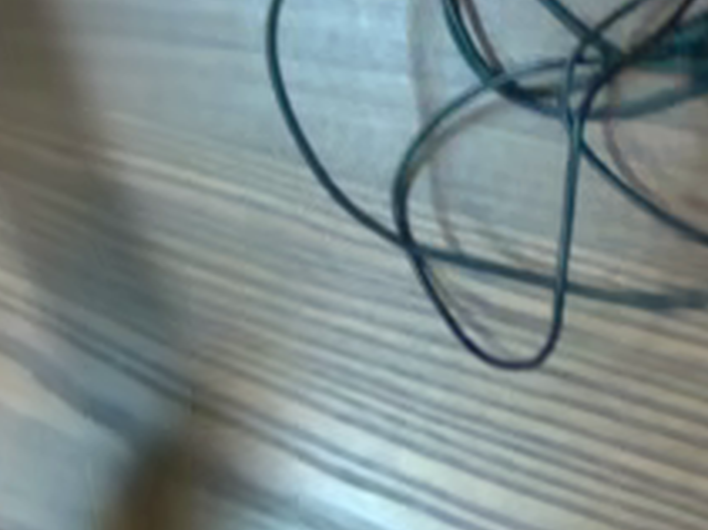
the spot at pixel (192, 481) distance to camera = 47.8 cm.
camera-to-spot at pixel (1, 162) distance = 52.4 cm.
the spot at pixel (525, 11) compared to the spot at pixel (263, 374), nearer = The spot at pixel (525, 11).
estimated depth of the spot at pixel (377, 41) = 42.4 cm.
range to the spot at pixel (266, 417) = 45.8 cm.
